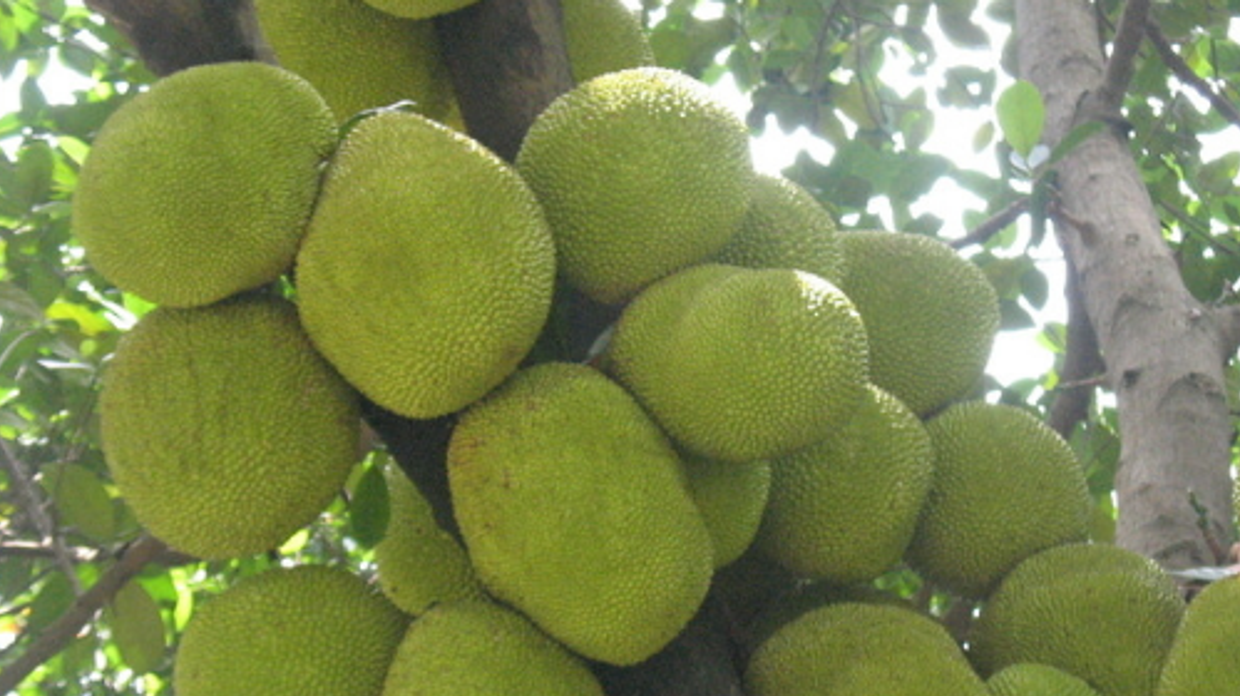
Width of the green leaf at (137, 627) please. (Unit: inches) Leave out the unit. 2.6
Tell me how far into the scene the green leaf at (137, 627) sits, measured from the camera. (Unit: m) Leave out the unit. 2.723
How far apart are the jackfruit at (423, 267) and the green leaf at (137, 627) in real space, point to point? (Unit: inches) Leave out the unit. 37.3
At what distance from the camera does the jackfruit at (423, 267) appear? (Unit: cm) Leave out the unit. 200.4
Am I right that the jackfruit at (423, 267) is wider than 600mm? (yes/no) No
